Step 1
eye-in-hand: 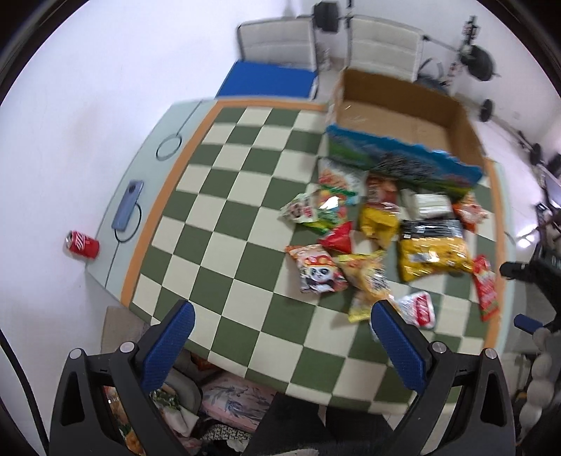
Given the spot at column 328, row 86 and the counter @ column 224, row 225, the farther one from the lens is the spot at column 328, row 86.
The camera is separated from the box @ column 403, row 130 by 43.0 centimeters.
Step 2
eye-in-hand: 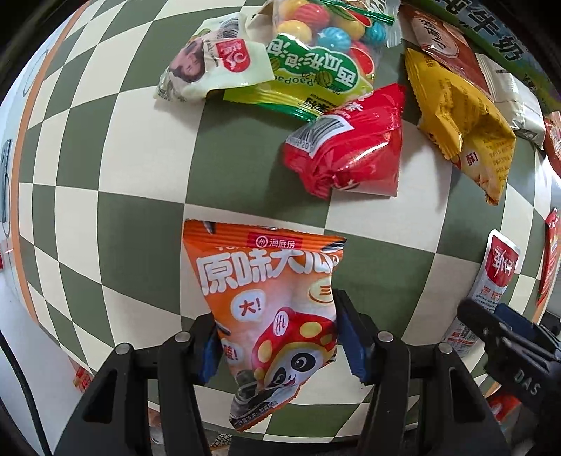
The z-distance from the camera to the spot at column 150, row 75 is 10.8 centimeters.
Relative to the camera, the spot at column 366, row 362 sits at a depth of 6.8 centimeters.
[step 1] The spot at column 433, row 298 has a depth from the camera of 31.9 centimeters.
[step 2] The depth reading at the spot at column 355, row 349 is 7.6 centimeters.
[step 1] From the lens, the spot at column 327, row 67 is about 161.3 centimeters away.
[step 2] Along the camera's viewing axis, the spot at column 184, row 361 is 6.3 centimeters out.
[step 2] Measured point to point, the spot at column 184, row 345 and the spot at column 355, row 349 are 6.9 centimeters apart.
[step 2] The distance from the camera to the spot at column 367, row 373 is 6.4 centimeters.
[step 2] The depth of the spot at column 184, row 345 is 7.0 centimeters.
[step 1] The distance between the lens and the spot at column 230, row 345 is 35.3 centimeters.
